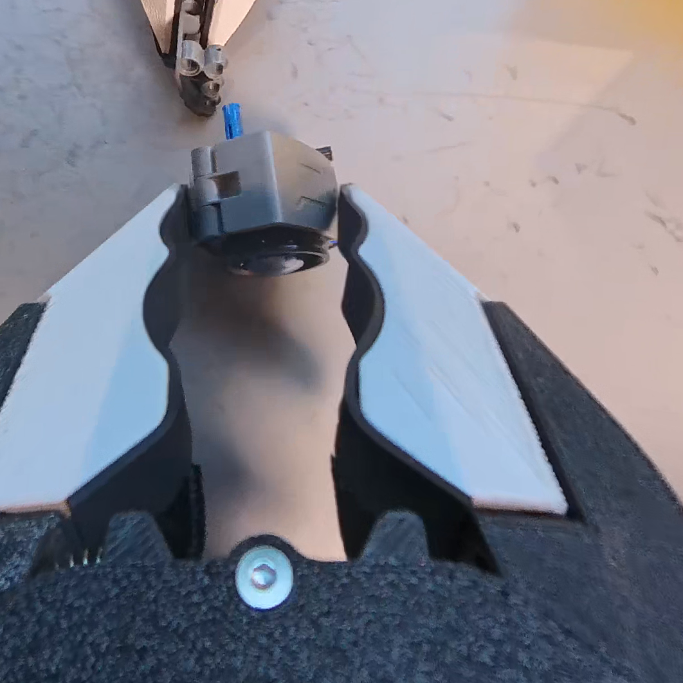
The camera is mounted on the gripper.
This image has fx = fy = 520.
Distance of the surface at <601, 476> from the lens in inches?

Approximately 2.9 in.

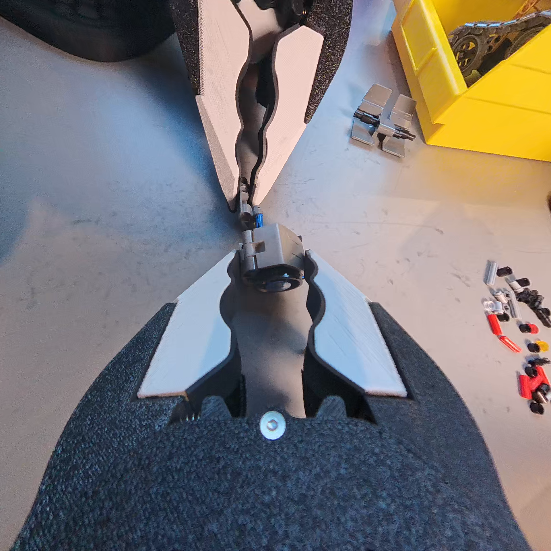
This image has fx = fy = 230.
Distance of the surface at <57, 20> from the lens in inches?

Approximately 6.8 in.

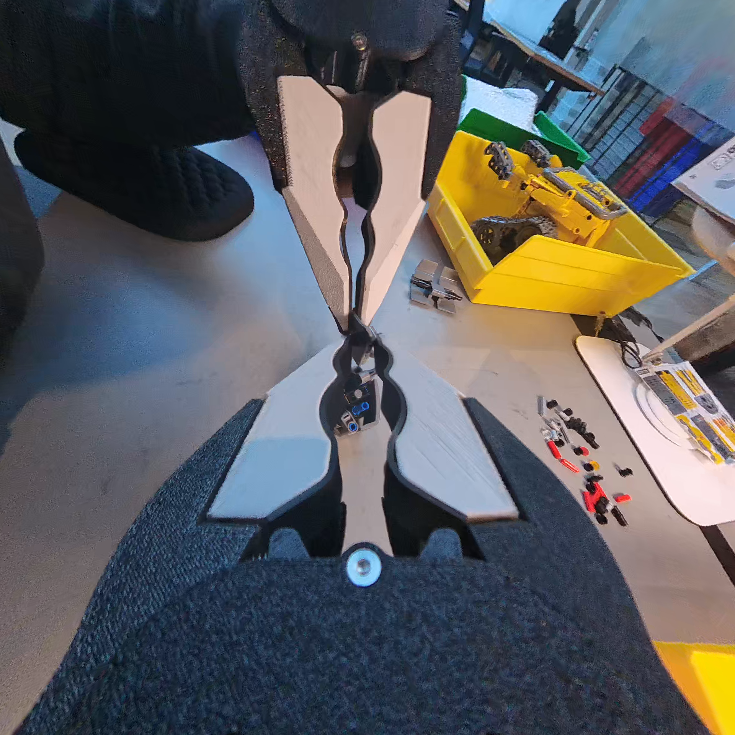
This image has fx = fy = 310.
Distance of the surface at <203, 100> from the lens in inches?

Approximately 8.5 in.

